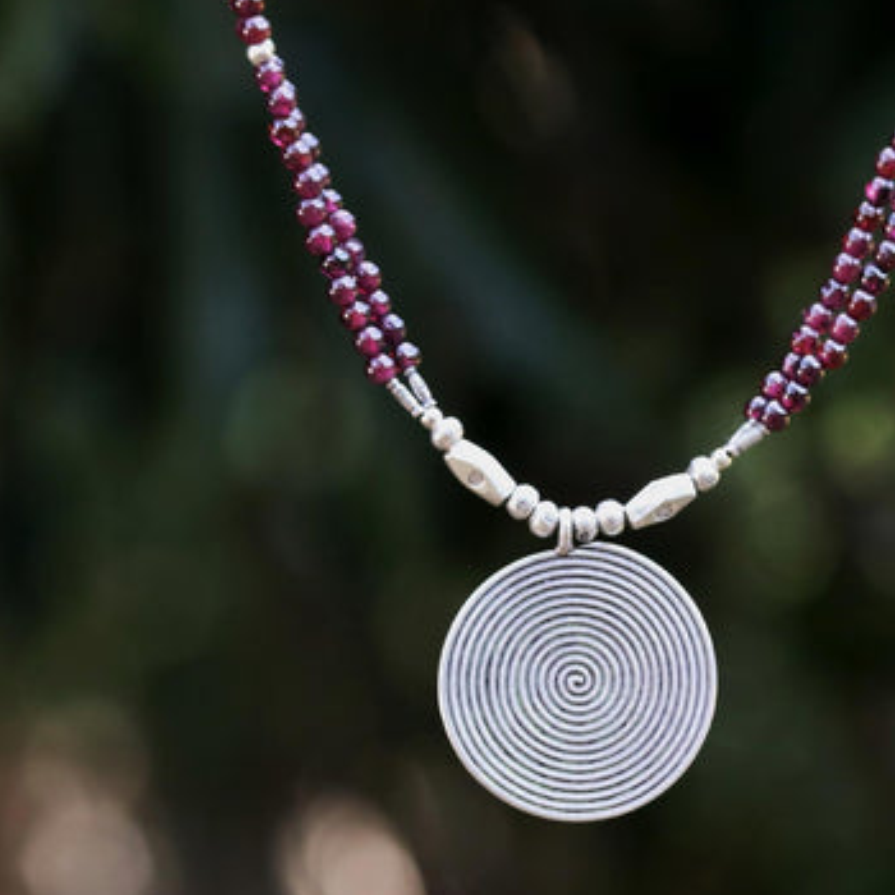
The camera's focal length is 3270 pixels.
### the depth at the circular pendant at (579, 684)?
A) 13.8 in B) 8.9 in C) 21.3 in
A

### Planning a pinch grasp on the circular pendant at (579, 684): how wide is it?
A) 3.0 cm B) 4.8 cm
A

